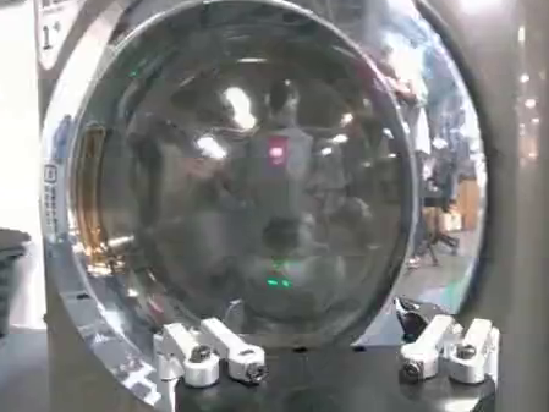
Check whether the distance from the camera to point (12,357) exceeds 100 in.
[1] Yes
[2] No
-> [2] No
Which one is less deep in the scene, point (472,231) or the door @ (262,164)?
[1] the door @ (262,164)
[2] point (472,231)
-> [2] point (472,231)
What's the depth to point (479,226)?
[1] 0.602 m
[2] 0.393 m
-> [2] 0.393 m
